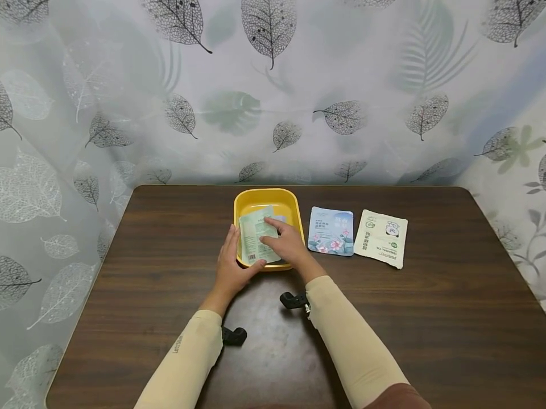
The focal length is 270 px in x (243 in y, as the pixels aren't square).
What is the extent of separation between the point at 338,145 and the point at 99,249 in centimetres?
69.3

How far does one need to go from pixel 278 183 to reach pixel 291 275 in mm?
363

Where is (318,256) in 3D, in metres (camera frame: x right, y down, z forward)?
(0.113, 0.144, 0.684)

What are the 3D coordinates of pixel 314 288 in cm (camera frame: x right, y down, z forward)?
(7.6, 17.1, 50.0)

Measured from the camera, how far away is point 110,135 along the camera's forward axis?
639 mm

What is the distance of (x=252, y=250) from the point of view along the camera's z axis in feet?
2.138

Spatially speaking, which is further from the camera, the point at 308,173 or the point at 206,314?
the point at 308,173

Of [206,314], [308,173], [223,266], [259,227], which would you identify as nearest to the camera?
[206,314]

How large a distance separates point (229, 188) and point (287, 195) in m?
0.266

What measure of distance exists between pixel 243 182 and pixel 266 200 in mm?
219

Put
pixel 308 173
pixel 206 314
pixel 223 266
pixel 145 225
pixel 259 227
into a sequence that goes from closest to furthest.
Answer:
1. pixel 206 314
2. pixel 223 266
3. pixel 259 227
4. pixel 145 225
5. pixel 308 173

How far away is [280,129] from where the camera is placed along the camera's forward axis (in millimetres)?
689

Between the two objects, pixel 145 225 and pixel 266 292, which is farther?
pixel 145 225

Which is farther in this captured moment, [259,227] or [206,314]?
[259,227]

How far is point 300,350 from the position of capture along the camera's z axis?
1.796 feet

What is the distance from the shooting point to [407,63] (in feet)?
1.865

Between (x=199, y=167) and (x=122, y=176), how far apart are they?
21.7 cm

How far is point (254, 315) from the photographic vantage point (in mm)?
586

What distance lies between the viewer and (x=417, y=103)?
63.6 cm

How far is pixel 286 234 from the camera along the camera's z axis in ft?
1.880

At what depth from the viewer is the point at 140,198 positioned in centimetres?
79.6

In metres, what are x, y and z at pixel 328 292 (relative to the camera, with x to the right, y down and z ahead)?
(0.098, 0.174, 0.482)

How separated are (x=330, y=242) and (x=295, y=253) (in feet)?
0.610
